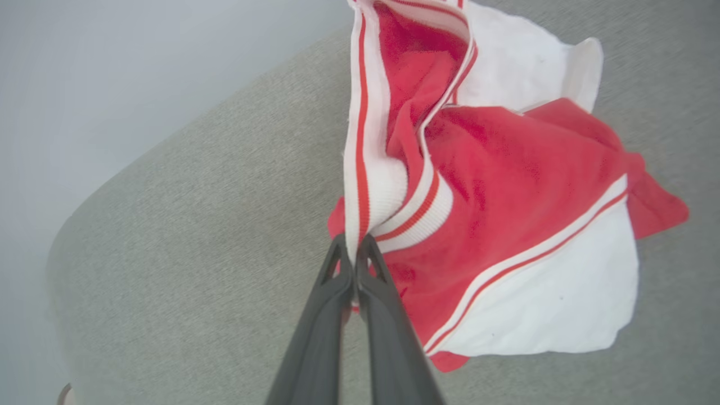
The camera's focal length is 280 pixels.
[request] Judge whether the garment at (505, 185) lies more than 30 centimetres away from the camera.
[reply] no
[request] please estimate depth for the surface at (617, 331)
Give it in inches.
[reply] Around 7.1 inches.
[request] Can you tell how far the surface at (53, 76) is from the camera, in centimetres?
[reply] Estimated at 33.8 centimetres.
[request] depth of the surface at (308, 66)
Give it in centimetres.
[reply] I'd say 27.2 centimetres.
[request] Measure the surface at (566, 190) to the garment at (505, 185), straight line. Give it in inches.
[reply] My estimate is 1.3 inches.
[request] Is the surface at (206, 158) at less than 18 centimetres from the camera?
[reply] no
